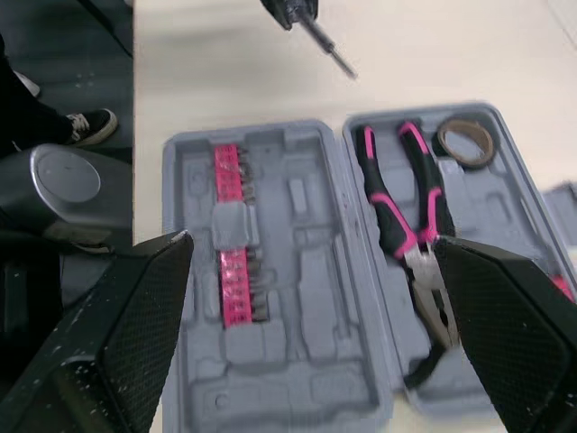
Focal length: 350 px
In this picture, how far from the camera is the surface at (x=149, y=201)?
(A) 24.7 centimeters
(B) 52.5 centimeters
A
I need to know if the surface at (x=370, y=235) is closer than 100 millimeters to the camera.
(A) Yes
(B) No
B
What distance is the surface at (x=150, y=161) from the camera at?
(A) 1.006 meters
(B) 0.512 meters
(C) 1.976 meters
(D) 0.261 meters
D
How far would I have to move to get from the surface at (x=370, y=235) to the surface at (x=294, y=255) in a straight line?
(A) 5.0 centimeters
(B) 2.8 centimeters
A
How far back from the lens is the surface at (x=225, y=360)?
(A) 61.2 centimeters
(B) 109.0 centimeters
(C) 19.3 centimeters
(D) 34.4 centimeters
C
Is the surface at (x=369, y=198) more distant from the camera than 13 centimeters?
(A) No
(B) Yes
B
